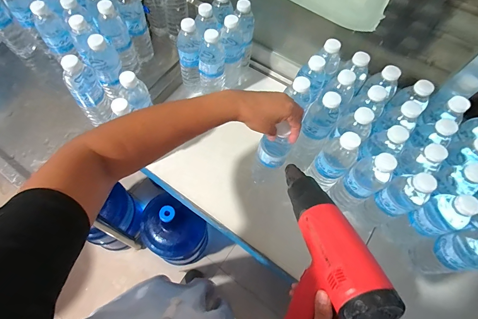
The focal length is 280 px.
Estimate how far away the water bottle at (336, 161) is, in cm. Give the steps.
Edges: (358, 135), (315, 180)
True span: about 12.0 cm
Apparent span = sqrt((358 - 315)^2 + (180 - 135)^2) = 62 px
Depth = focal length * true span / apparent span = 280 * 12.0 / 62 = 54.2 cm
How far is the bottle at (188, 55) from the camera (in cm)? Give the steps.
Edges: (190, 17), (190, 92)
True span: about 18.4 cm
Apparent span = 92 - 17 = 75 px
Depth = focal length * true span / apparent span = 280 * 18.4 / 75 = 68.7 cm
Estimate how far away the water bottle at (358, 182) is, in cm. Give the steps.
Edges: (333, 201), (394, 157)
True span: about 14.5 cm
Apparent span = sqrt((394 - 333)^2 + (201 - 157)^2) = 75 px
Depth = focal length * true span / apparent span = 280 * 14.5 / 75 = 54.1 cm
